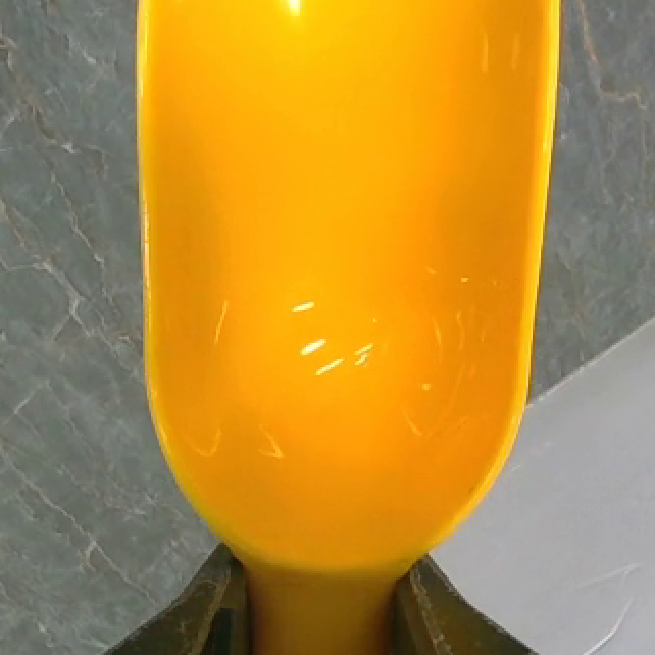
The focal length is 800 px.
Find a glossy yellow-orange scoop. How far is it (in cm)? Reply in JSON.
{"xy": [349, 105], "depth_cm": 10.0}
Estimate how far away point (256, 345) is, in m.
0.110
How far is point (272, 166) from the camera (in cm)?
10.3
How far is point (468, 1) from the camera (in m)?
0.098
